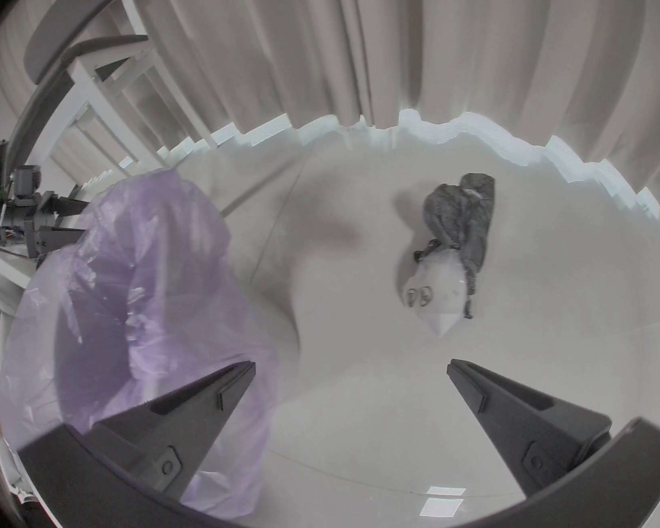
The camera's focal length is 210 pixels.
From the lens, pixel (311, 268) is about 343 mm away.
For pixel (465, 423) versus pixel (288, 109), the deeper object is pixel (288, 109).
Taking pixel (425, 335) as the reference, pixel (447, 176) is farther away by 105 mm.
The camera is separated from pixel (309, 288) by 329 mm.
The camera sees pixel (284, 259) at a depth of 362 mm.
